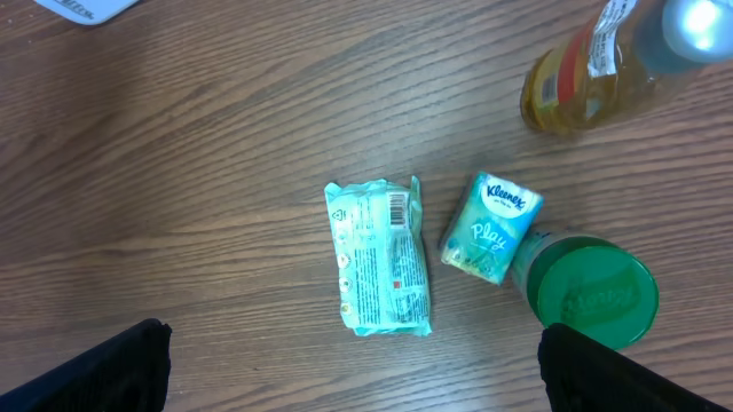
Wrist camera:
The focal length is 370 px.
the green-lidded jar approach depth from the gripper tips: 104 millimetres.
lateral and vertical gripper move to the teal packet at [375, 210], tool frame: Right by 8 millimetres, down by 54 millimetres.
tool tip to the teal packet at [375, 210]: 200 millimetres.
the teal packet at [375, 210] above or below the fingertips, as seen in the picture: Above.
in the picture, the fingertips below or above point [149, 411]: Above.
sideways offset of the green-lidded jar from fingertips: Right by 129 millimetres.
